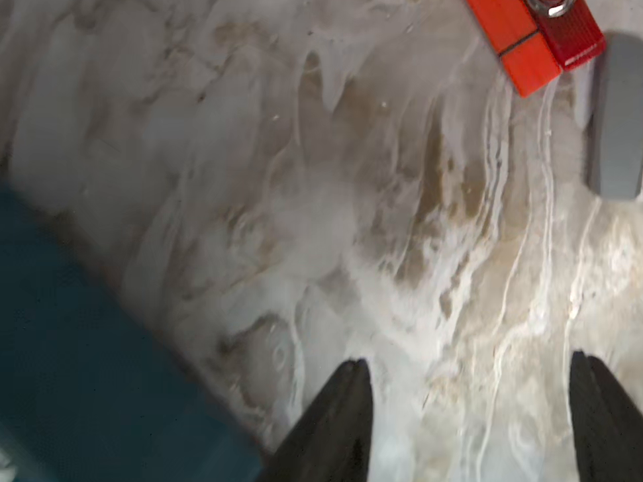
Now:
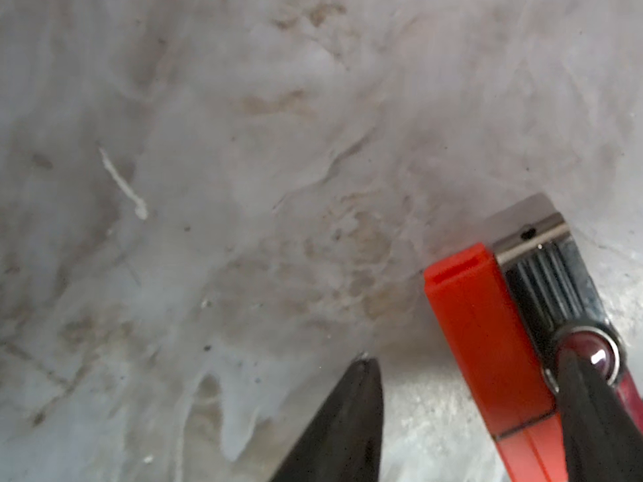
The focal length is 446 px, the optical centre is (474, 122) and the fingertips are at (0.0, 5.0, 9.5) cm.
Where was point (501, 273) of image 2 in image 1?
out of view
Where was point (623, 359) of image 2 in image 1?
out of view
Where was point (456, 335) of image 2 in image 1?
out of view
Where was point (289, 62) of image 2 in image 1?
out of view
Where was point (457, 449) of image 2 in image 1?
[479, 83]
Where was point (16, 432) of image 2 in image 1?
[187, 108]
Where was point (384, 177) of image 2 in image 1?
out of view
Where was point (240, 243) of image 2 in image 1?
out of view
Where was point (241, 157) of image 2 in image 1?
out of view
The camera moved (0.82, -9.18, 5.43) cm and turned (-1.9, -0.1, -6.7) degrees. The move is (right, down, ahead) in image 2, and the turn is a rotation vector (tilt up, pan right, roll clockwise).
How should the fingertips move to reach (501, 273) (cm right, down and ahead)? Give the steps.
Same point in image 1: out of view, so can't triangulate
Estimated depth ≈ 9.6 cm
Right of the camera ≈ 0.6 cm
Down from the camera ≈ 3.0 cm
Offset = (right, down, depth) - fingertips = (0.6, 3.0, 9.6) - (0.0, 5.0, 9.5) = (0.6, -2.0, 0.1) cm
If I closed now, would that point be between the fingertips? maybe
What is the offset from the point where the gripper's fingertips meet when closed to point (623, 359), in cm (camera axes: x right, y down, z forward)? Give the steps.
Same point in image 1: out of view, so can't triangulate
Estimated depth ≈ 9.7 cm
Right of the camera ≈ 3.2 cm
Down from the camera ≈ 4.8 cm
Offset = (right, down, depth) - fingertips = (3.2, 4.8, 9.7) - (0.0, 5.0, 9.5) = (3.2, -0.2, 0.2) cm
If I closed now, would that point be between the fingertips? maybe
